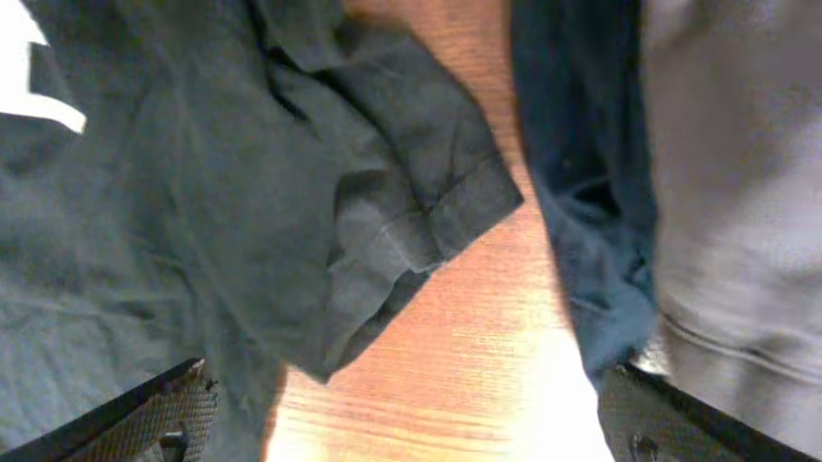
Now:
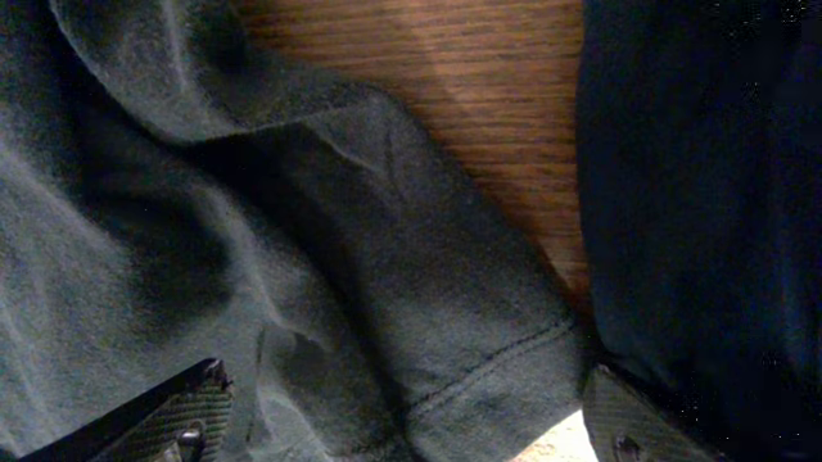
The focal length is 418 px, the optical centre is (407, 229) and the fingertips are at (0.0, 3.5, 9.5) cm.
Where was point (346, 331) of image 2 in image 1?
[394, 161]
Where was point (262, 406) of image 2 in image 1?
[339, 228]
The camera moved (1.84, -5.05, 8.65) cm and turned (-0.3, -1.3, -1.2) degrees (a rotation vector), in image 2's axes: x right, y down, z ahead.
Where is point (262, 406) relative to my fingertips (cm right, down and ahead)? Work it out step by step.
In image 1: (339, 228)
Lens distortion: small
Without the rotation = (339, 228) rotated by (0.3, 1.3, 1.2) degrees = (349, 224)
Shift in y = 224 - 406 = -182 px
Pixels from centre = 224 - 229 = -5 px
Depth = (focal length × move down - pixels from centre × move ahead) / shift = (418 × (-5.05) - (-5) × 8.65) / (-182) = (-2110.9 - (-43.25)) / (-182) = -2067.65 / (-182) = 11.4 cm
Right of the camera = (x - centre x) × depth / focal length = (262 - 407) × 11.4 / 418 = -4.0 cm
Down from the camera = (y - centre y) × depth / focal length = (406 - 229) × 11.4 / 418 = 4.8 cm
From the fingertips = (right, down, depth) - fingertips = (-4.0, 4.8, 11.4) - (0.0, 3.5, 9.5) = (-4.0, 1.3, 1.9) cm
Between the fingers? no
